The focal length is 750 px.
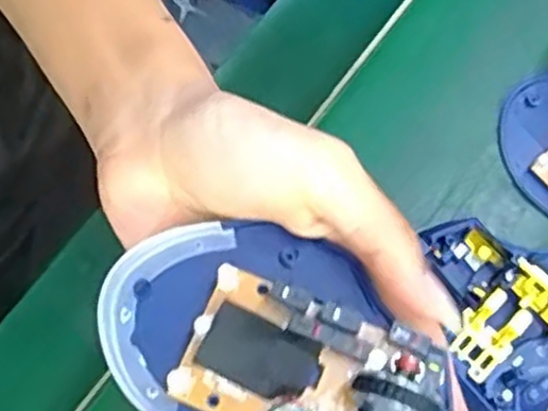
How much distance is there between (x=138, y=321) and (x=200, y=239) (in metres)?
0.033

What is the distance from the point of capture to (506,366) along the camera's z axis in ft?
1.021

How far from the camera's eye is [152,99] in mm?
262

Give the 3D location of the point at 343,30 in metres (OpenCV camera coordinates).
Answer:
(0.034, -0.085, 0.362)

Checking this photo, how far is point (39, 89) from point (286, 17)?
13.6 cm

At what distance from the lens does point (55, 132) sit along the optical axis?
407mm

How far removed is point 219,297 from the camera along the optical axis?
0.243 metres

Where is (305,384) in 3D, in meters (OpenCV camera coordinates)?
(0.010, 0.055, 0.232)

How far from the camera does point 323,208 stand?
23.9 centimetres

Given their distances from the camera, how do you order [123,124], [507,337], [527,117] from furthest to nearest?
[527,117] → [507,337] → [123,124]

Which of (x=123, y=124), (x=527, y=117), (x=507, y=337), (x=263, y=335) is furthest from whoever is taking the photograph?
(x=527, y=117)

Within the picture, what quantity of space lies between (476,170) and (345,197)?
13.5 centimetres

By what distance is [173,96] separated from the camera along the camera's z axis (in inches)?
10.12

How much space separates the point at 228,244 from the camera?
255 millimetres

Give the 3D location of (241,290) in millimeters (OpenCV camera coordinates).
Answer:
(-10, 27, 245)

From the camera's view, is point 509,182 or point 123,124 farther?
point 509,182

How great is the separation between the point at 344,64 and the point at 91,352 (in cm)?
17.4

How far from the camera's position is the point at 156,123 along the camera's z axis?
0.259 meters

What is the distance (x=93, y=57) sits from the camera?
11.14 inches

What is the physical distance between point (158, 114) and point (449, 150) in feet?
0.510

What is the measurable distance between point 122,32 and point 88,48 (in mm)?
16

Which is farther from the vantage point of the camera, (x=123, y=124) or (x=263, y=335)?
(x=123, y=124)
